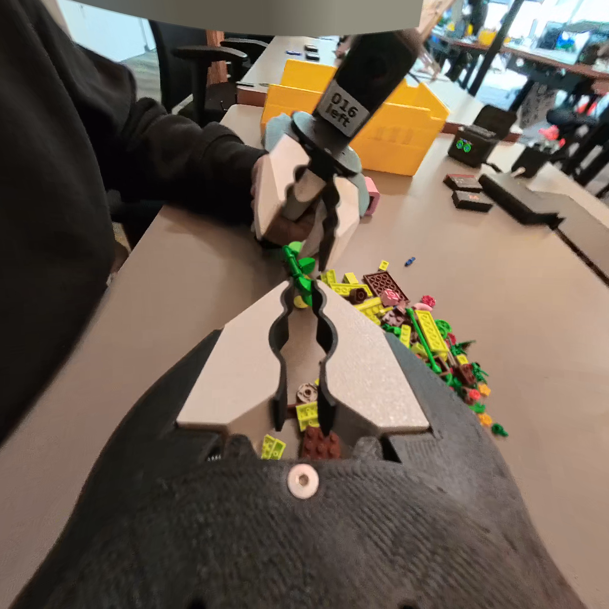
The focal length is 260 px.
Of the spot at (329, 306) and the spot at (487, 579), the one sitting further away is the spot at (329, 306).
The spot at (608, 229) has a depth from the camera of 42.7cm.
The distance from the camera to the spot at (222, 373) comes out to 7.7cm.
The spot at (10, 564) lies at a distance from the spot at (222, 373) of about 17.6cm.
Along the camera's viewing axis, the spot at (10, 564) is 13.1cm out.
Relative to the camera, the spot at (34, 93) sits at a depth of 19.1cm.
The distance of the spot at (193, 371) from the spot at (487, 579) is about 7.6cm.
